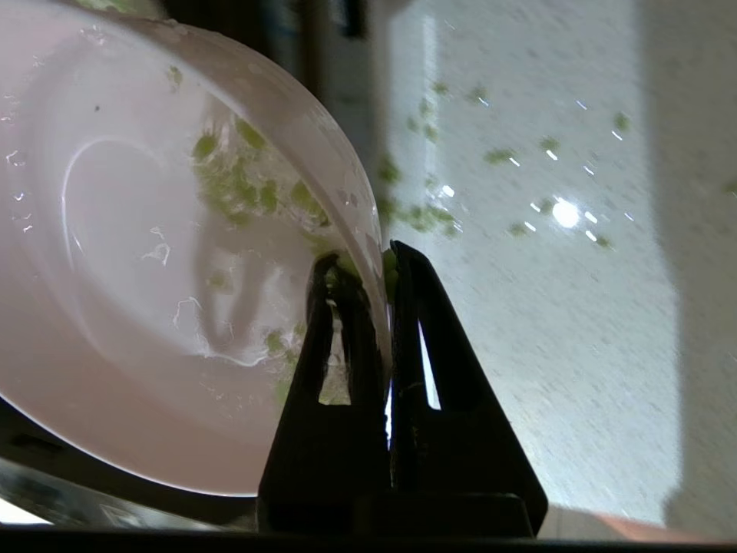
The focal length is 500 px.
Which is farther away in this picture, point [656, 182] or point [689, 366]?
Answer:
point [689, 366]
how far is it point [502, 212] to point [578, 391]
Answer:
14.2cm
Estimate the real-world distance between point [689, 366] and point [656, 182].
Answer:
12.5cm
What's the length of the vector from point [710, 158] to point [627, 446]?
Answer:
20.9cm
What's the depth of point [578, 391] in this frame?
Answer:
35.7cm
